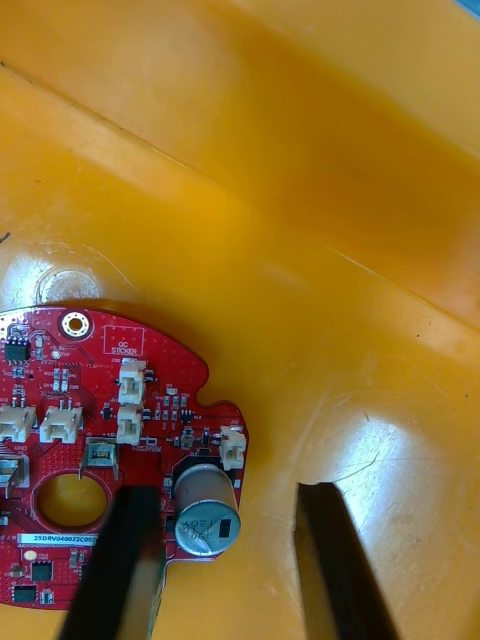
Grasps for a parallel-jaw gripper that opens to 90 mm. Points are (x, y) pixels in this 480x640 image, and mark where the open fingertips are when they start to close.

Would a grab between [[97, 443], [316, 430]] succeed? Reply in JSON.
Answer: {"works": false, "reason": "slips"}

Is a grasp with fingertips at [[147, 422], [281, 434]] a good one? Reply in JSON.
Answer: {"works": false, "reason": "misses"}

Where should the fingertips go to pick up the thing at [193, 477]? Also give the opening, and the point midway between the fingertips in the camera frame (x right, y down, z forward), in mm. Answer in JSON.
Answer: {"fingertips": [[137, 465], [276, 484]], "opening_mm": 38, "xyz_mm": [-6, 44, 104]}

